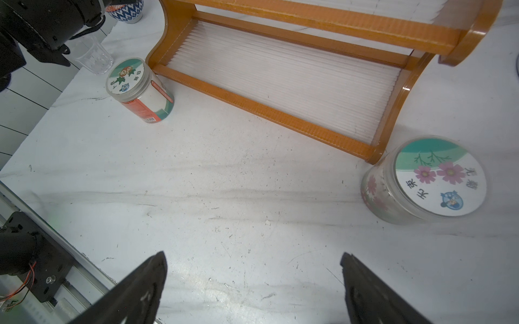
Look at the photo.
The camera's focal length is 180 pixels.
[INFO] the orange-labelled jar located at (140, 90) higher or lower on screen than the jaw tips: higher
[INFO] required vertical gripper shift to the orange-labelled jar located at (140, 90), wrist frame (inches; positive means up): 2.0
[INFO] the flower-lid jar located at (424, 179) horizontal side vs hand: right
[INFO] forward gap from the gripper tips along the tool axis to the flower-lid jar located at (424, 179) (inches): 3.7
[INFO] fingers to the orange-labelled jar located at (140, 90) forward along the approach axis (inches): 11.0
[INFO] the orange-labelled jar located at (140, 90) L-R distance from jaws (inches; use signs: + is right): -7.9
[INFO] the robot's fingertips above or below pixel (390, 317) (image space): above
